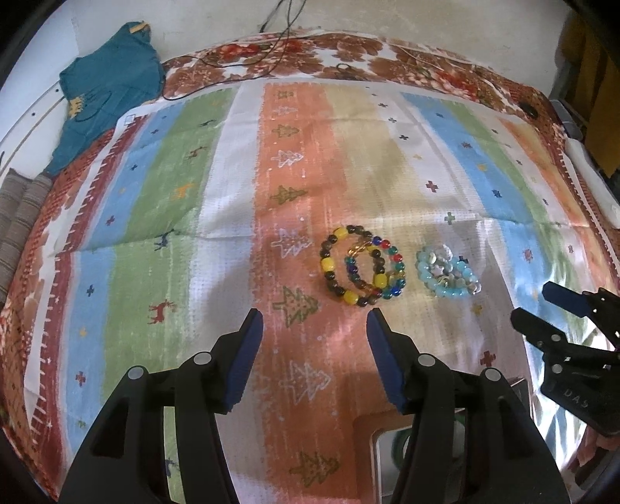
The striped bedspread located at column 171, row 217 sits 25.0 cm from the camera.
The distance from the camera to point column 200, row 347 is 18.6 cm.
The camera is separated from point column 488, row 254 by 23.9 cm.
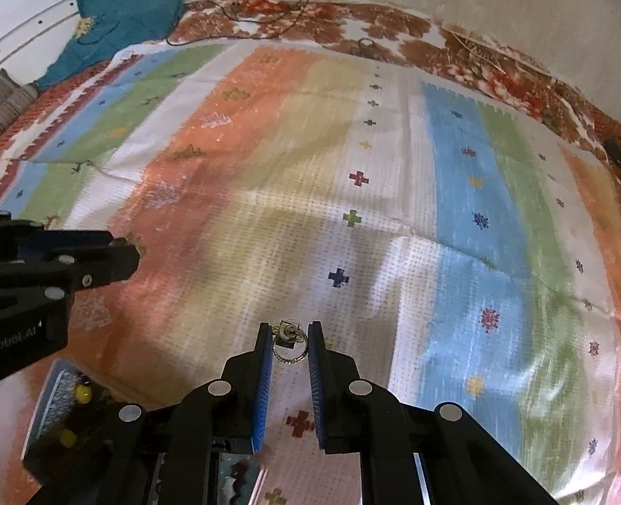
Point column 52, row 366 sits 11.3 cm from the camera.
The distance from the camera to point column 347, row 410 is 7.2 cm.
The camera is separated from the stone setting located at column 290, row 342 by 11.9 cm.
